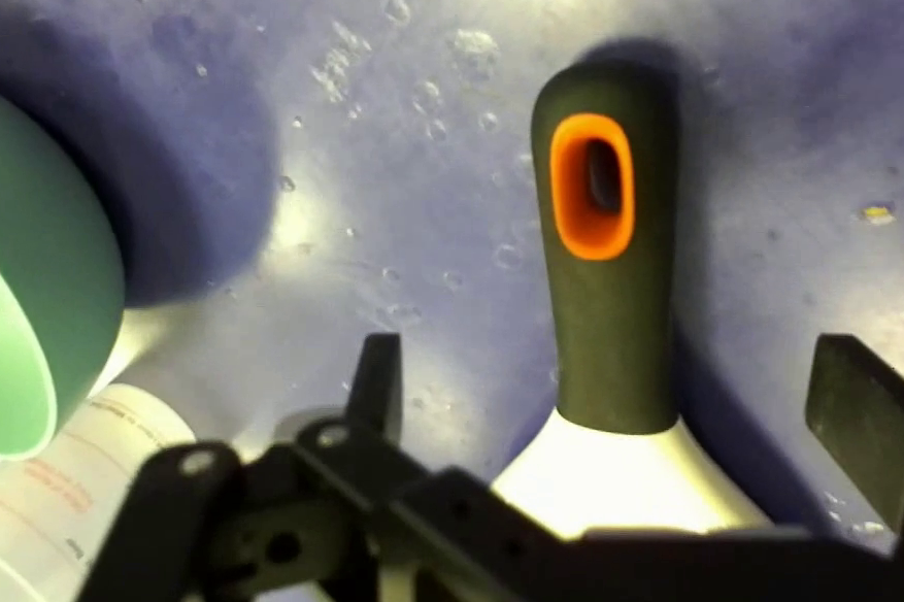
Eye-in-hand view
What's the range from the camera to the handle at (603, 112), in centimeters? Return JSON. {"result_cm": 17.4}
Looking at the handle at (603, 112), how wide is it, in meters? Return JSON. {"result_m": 0.033}
